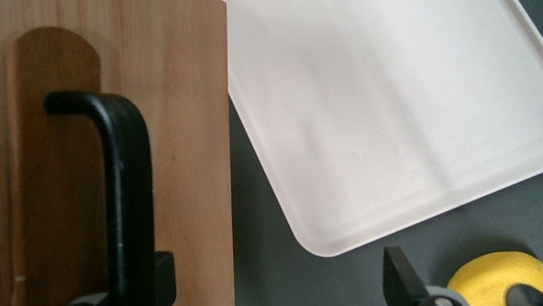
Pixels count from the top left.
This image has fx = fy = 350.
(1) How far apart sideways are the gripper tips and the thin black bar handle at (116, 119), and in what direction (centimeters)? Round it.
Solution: 4 left
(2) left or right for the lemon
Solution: right
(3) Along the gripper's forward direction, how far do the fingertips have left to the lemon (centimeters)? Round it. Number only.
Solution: 10
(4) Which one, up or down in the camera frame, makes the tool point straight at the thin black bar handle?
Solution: up
